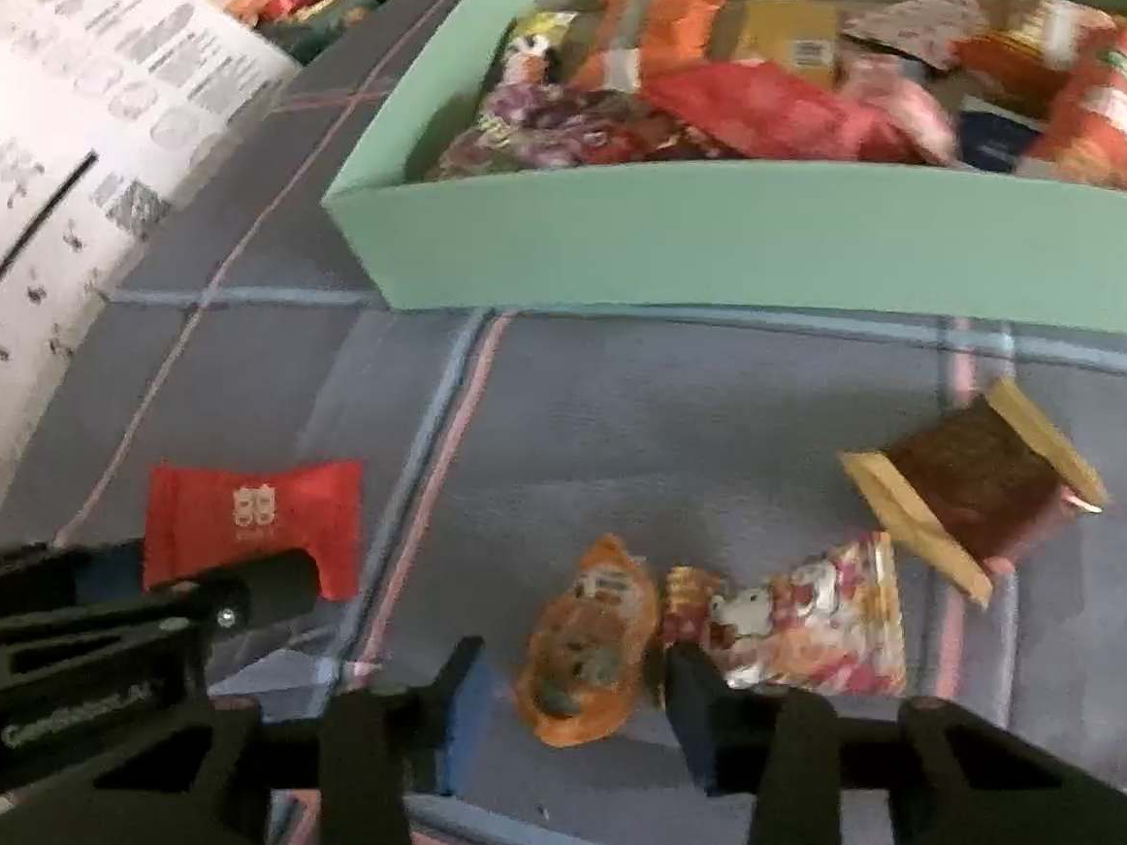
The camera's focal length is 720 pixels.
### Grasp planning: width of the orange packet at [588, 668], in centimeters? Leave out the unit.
2.4

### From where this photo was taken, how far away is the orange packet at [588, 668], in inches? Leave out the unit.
5.5

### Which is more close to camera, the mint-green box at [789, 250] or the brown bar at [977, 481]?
brown bar

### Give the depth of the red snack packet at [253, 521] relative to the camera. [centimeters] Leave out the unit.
20.5

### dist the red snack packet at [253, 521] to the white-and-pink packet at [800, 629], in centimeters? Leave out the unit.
15.9

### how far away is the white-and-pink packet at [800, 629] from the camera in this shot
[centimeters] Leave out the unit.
15.5

